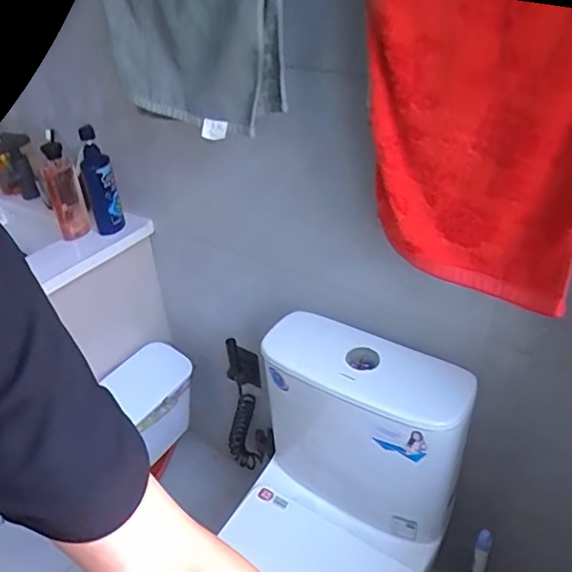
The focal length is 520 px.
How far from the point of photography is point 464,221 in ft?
2.21

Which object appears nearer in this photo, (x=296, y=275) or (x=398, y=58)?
(x=398, y=58)

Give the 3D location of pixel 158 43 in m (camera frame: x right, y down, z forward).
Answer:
(-0.192, -0.364, 0.787)

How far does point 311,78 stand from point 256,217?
359 millimetres

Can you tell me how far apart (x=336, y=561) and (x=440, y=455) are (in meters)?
0.29

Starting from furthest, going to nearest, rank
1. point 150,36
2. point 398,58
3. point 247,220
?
point 247,220, point 150,36, point 398,58

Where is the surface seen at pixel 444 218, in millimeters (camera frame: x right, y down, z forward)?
(210, -88, 692)

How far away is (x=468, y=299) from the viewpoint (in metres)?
0.88

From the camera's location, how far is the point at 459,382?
0.86 m

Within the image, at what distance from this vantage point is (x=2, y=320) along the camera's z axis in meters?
0.23

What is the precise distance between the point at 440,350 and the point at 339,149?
41.8 cm

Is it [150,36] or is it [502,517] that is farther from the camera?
[502,517]

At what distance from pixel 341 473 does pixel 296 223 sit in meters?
0.51

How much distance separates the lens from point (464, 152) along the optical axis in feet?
2.04

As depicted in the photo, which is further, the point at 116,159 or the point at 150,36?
the point at 116,159

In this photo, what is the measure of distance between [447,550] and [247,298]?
75.4 centimetres

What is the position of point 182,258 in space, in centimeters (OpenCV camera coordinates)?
(-24.8, -6.7, 126.1)

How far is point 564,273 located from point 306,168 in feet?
1.62

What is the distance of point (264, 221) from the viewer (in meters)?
1.10

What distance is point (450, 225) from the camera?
691 mm

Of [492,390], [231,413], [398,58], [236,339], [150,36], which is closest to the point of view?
[398,58]

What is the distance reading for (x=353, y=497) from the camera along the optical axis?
1.04 meters

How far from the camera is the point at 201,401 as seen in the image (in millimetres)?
1496
